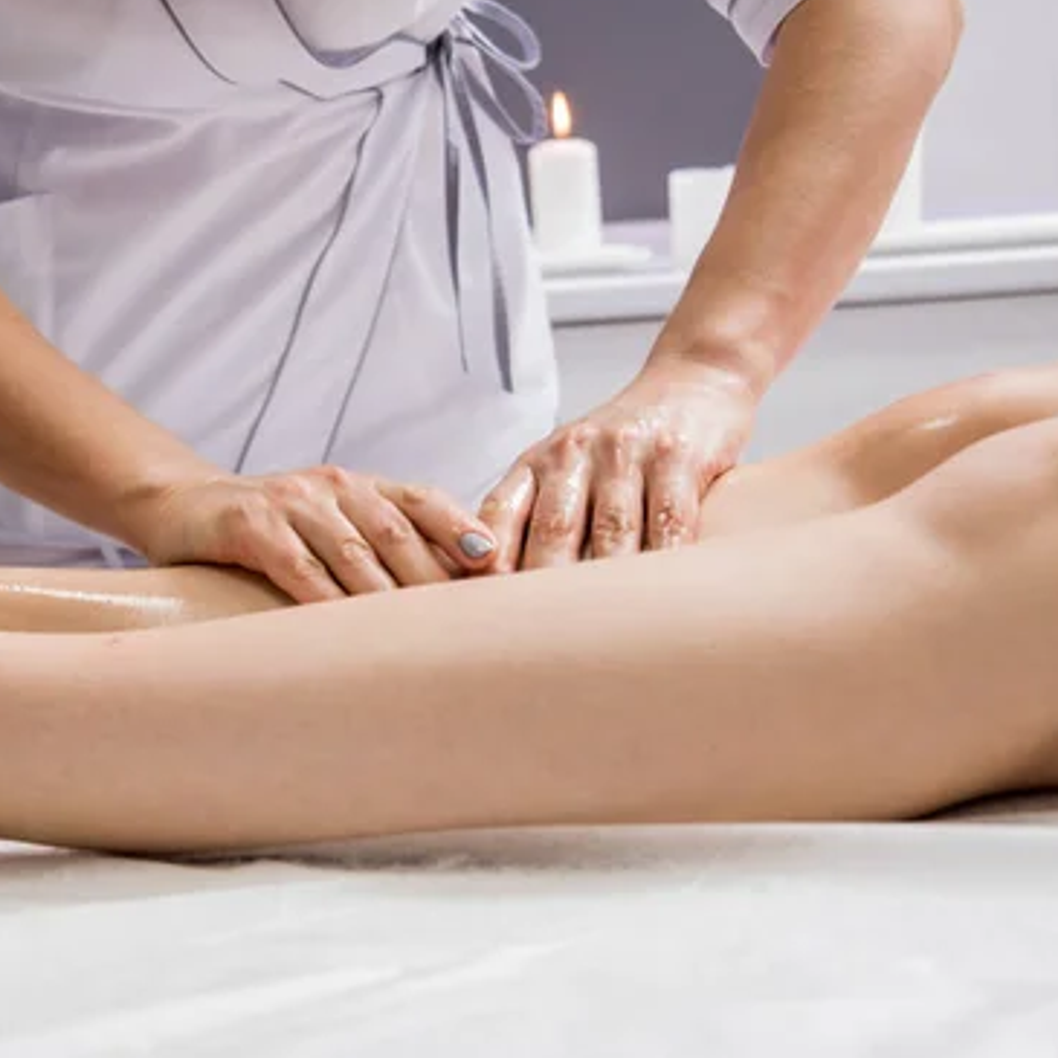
Does the lit candle at (566, 186) fit in 0.23 feet of space side to side? Reply YES or NO.
=> YES
Sanity check: how long is the lit candle at (566, 186) really (feet)?
=> 0.3 feet
Which one's nearer, the lit candle at (566, 186) or the apron tie strap at (465, 137)?
=> The apron tie strap
